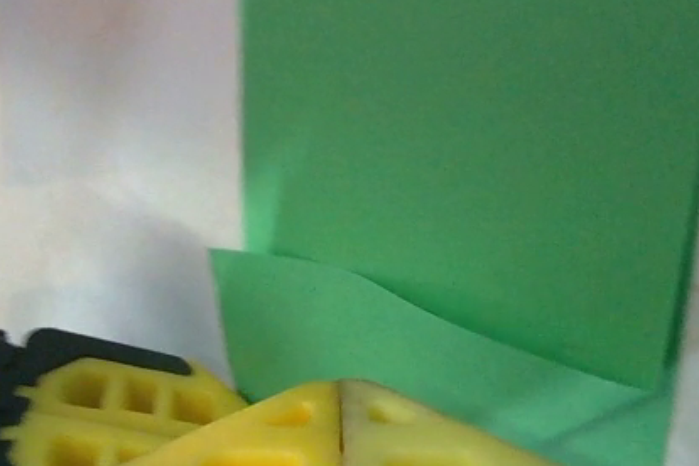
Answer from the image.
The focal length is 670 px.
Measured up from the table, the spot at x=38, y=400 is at 5.0cm.
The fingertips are 3.2cm off the table.
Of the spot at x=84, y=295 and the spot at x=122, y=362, the spot at x=84, y=295 is lower.
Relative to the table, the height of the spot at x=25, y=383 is 5.0cm.
